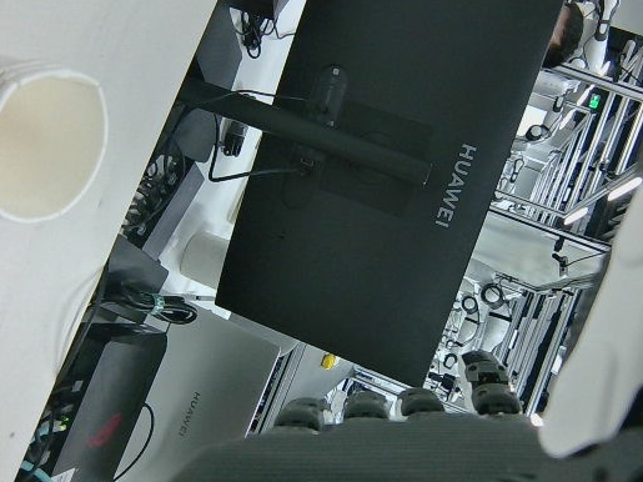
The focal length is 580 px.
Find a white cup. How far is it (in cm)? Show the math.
Location: (39, 114)
Opposite edges: (39, 61), (39, 220)
Apparent span = 220 - 61 = 159 px
Actual span ≈ 7.8 cm
Depth = focal length × actual span / apparent span = 580 × 7.8 / 159 = 28.5 cm
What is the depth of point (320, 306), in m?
0.775
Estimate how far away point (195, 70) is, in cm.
68.9
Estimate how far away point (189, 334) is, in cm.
91.7
